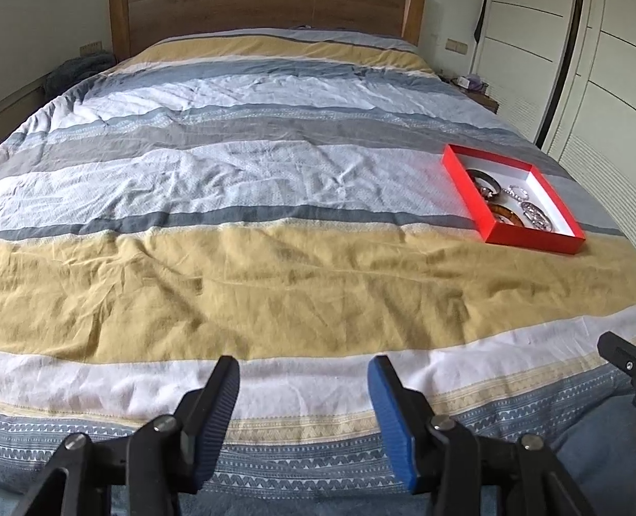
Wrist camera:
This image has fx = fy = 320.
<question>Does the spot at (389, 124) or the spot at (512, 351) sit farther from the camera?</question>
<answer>The spot at (389, 124)</answer>
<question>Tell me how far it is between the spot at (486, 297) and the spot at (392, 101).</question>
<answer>Approx. 26.6 inches</answer>
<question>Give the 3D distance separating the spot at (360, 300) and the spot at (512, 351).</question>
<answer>Approx. 6.1 inches</answer>
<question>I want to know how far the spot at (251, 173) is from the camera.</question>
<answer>Approx. 16.6 inches</answer>
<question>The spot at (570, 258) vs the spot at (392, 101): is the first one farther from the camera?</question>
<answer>No</answer>
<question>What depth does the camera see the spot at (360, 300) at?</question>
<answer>Approx. 11.0 inches</answer>
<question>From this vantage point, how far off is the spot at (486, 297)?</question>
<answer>Approx. 12.3 inches</answer>
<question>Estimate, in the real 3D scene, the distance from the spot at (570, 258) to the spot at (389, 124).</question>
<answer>Approx. 17.5 inches</answer>
